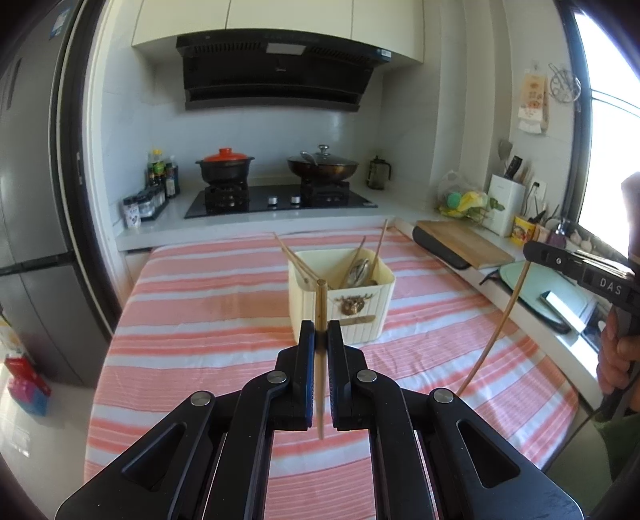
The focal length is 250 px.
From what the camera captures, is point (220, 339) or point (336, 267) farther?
point (336, 267)

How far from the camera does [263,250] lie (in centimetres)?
70.5

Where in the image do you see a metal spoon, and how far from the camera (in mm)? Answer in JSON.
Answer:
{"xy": [358, 270], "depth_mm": 472}

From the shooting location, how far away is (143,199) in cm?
70.3

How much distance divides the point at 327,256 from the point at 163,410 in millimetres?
388

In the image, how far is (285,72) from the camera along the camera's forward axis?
0.862 meters

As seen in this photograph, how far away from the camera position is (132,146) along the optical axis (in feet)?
2.321

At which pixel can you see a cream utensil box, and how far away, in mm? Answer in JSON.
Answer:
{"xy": [344, 296], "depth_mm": 357}

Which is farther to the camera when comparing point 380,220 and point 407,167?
point 407,167

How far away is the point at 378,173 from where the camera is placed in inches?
50.86

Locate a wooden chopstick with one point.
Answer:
[320,360]

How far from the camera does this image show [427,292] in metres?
0.566

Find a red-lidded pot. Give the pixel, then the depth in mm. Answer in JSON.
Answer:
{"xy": [225, 168], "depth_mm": 862}

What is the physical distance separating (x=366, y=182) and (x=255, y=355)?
1285 millimetres

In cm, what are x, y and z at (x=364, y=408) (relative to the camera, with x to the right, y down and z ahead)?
(1.4, 4.4, 6.6)

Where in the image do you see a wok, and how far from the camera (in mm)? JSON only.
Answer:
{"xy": [322, 166], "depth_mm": 915}

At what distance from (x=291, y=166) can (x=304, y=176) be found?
0.081m

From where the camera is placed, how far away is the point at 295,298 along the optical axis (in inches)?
15.61

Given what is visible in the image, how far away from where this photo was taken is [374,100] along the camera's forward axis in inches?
46.71

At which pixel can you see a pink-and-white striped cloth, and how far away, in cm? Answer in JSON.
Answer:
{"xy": [208, 320], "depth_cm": 43.9}

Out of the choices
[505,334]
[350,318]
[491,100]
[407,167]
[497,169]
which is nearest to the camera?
[350,318]

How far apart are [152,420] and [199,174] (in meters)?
1.179

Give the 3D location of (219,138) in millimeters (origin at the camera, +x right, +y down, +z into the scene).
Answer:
(-496, -638, 1067)
